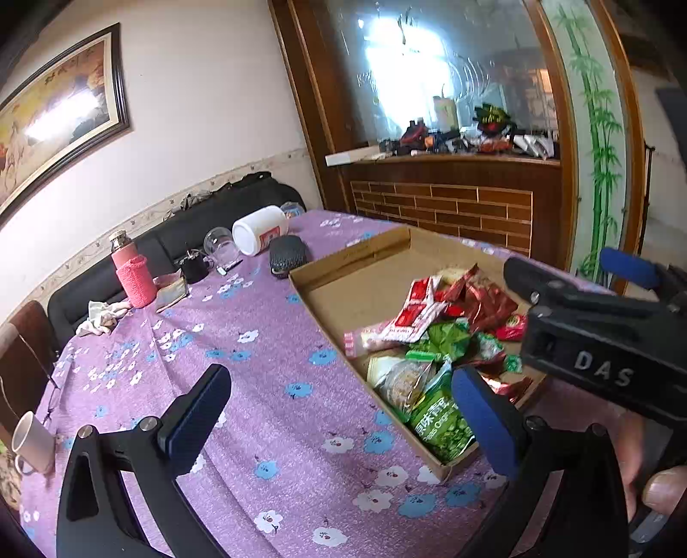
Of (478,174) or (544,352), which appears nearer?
(544,352)

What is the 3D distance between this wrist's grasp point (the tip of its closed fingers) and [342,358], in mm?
76

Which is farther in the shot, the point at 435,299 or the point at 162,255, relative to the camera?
the point at 162,255

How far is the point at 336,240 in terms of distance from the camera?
50.4cm

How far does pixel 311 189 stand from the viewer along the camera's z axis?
1890 millimetres

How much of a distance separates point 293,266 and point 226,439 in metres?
0.28

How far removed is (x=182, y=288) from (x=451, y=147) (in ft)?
3.31

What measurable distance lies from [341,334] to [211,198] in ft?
5.02

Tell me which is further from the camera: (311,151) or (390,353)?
(311,151)

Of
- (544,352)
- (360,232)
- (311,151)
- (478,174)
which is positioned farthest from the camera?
(311,151)

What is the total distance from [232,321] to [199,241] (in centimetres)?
125.2

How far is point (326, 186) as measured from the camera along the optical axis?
5.518 ft

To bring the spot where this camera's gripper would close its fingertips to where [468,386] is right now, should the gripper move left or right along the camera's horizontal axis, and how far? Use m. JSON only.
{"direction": "right", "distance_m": 0.049}

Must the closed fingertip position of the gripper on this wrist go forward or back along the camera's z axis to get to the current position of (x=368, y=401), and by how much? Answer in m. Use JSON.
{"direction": "forward", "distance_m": 0.071}

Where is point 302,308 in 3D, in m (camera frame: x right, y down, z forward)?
(-0.051, 0.025, 0.341)

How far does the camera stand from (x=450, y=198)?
90.7cm

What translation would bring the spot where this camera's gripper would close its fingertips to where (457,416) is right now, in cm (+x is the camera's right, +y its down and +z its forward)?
(7.0, 4.2, 0.5)

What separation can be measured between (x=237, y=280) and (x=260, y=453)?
354 millimetres

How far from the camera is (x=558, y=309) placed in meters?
0.07

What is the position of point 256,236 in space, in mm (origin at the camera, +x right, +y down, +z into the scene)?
(-179, -109, 526)

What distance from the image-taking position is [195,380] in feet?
0.83

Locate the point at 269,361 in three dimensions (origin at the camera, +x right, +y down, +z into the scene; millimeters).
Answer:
(-77, 77, 268)

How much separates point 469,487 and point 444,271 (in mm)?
253

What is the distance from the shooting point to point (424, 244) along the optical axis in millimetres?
389

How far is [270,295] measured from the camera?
1.265 feet

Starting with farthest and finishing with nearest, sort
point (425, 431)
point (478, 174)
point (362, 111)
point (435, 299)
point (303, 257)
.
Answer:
point (362, 111)
point (478, 174)
point (303, 257)
point (435, 299)
point (425, 431)

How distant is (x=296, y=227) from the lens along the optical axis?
65.0 centimetres
